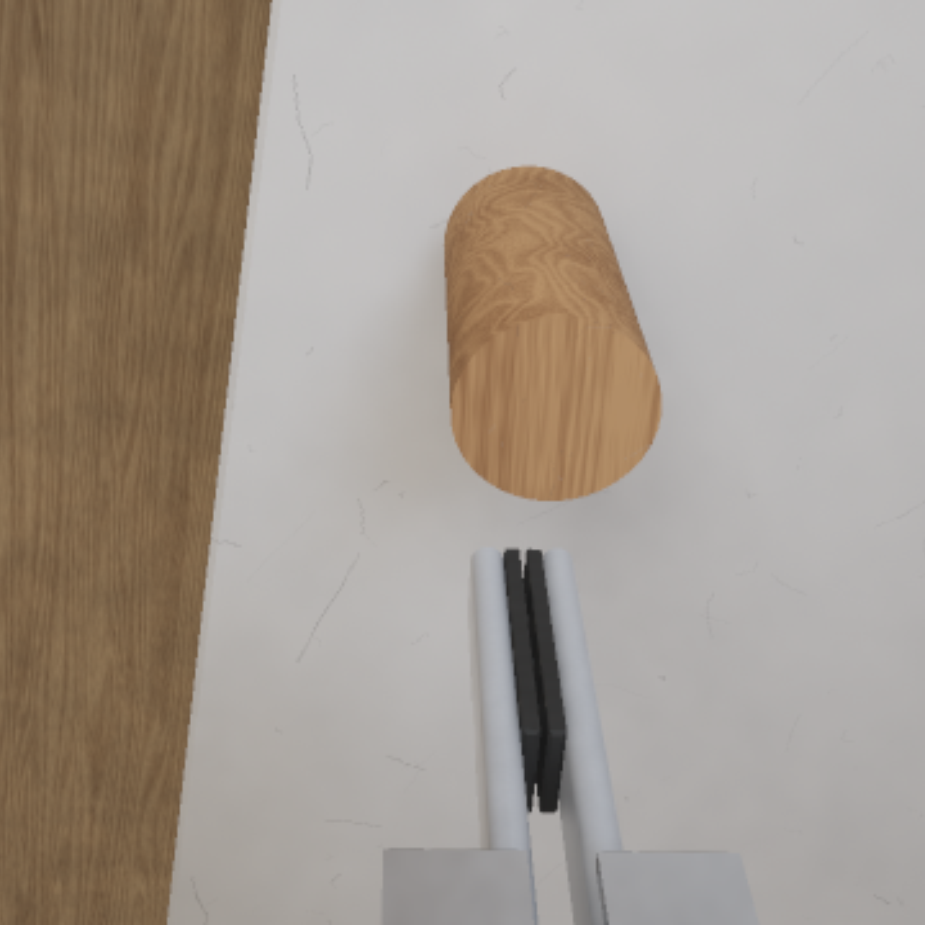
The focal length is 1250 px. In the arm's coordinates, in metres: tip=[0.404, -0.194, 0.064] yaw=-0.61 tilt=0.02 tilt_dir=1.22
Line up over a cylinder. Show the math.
Cylinder: at (543, 340)
Going straight down, the gripper lands at: (503, 438)
Offset right in the picture ≈ 0.005 m
Offset up in the picture ≈ 0.018 m
Picture right, in the arm's axes = (cos(yaw), sin(yaw)) = (cos(-0.61), sin(-0.61)) = (0.820, -0.573)
Picture up, in the arm's axes = (-sin(yaw), cos(yaw)) = (0.573, 0.820)
Move = offset right · picture right + offset up · picture up = 0.005 · (0.820, -0.573) + 0.018 · (0.573, 0.820) = (0.014, 0.012) m
Goal = tip + move = (0.404, -0.194) + (0.014, 0.012) = (0.418, -0.182) m
Distance to move = √(0.014² + 0.012²) = 0.018 m
Lined up before moving (within 0.02 m)? 0.018 < 0.02, so yes
